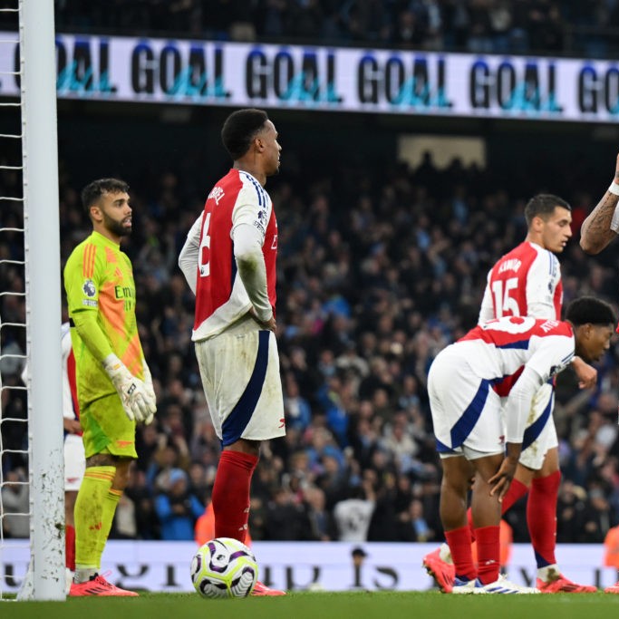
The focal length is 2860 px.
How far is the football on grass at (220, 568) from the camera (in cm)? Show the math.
Opposite edges: (190, 568), (258, 568)
True size ≈ 29.5 cm
Size in pixels = 258 − 190 = 68 px
Depth = focal length × true size ÷ size in pixels = 2860 × 29.5 ÷ 68 = 1240.7 cm
